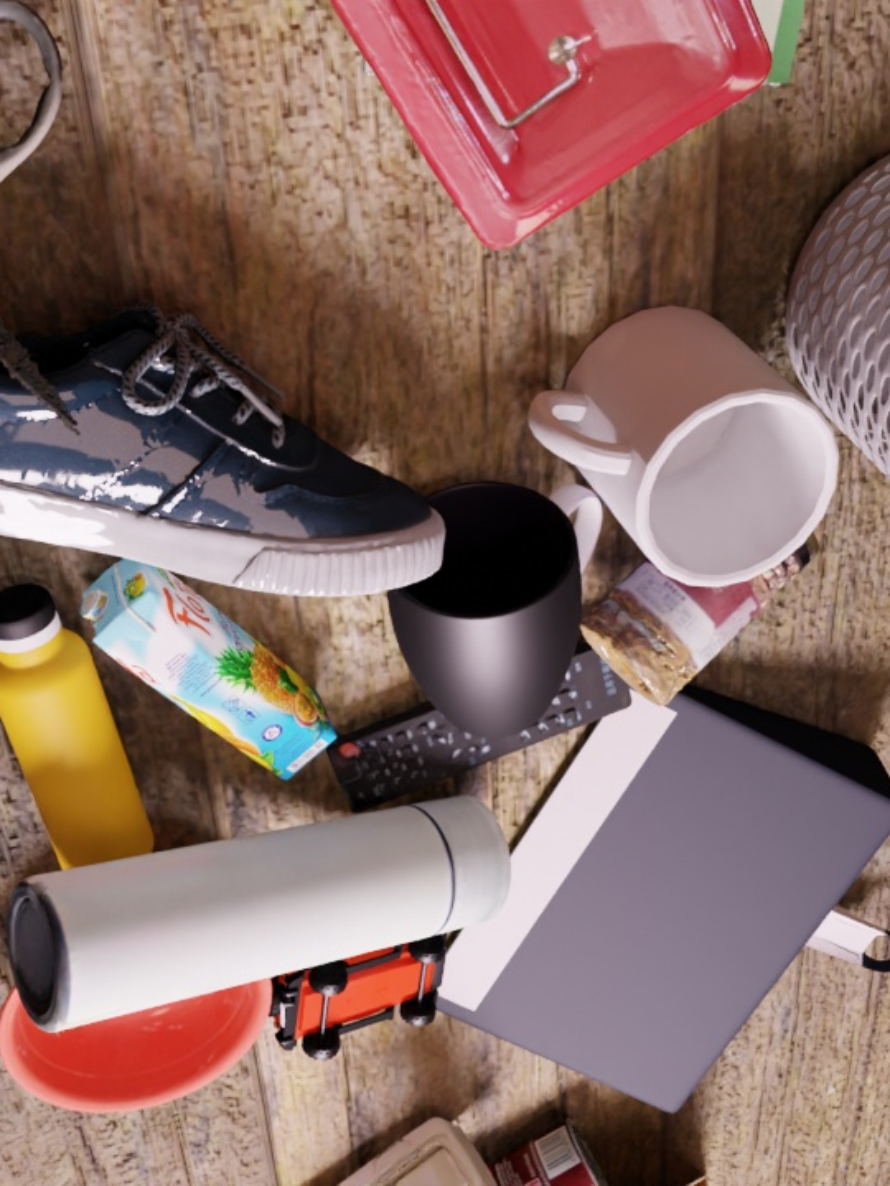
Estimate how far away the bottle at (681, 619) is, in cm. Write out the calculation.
Opposite edges: (646, 699), (808, 543)
True size ≈ 10.5 cm
Size in the image = √((808 - 646)² + (699 - 543)²) = 225 px
Focal length ≈ 1510 px
Depth = focal length · true size / size in the image = 1510 · 10.5 / 225 = 70.5 cm
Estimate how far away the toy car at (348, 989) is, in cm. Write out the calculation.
Opposite edges: (273, 1023), (440, 980)
True size ≈ 9.0 cm
Size in the image = √((440 - 273)² + (1023 - 980)²) = 172 px
Depth = focal length · true size / size in the image = 1510 · 9.0 / 172 = 79.0 cm
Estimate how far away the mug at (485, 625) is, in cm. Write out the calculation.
Opposite edges: (487, 482), (487, 739)
True size ≈ 11.6 cm
Size in the image = 739 - 482 = 257 px
Depth = focal length · true size / size in the image = 1510 · 11.6 / 257 = 68.2 cm
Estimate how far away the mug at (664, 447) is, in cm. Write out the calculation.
Opposite edges: (589, 343), (797, 551)
True size ≈ 12.5 cm
Size in the image = √((797 - 589)² + (551 - 343)²) = 294 px
Depth = focal length · true size / size in the image = 1510 · 12.5 / 294 = 64.2 cm
